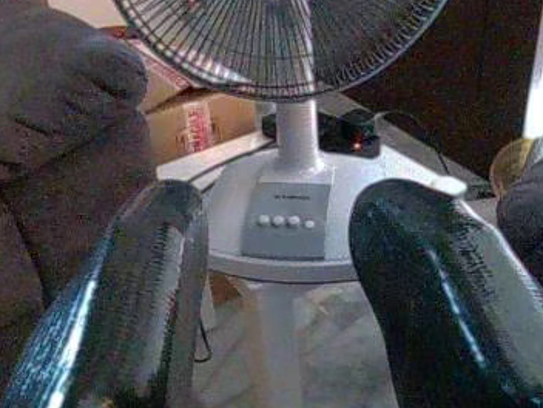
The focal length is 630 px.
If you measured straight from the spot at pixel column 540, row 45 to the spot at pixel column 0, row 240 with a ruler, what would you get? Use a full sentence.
A straight line from the spot at pixel column 540, row 45 to the spot at pixel column 0, row 240 would be 39.8 inches long.
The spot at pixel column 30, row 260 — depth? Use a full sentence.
The z-distance from the camera to the spot at pixel column 30, row 260 is 33.7 inches.
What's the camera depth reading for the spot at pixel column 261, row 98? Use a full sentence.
The camera depth at the spot at pixel column 261, row 98 is 24.9 inches.
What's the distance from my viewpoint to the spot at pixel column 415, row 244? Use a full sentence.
The camera is separated from the spot at pixel column 415, row 244 by 3.1 inches.
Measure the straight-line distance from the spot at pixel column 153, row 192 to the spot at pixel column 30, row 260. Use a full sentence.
Going straight from the spot at pixel column 153, row 192 to the spot at pixel column 30, row 260 covers 32.8 inches.
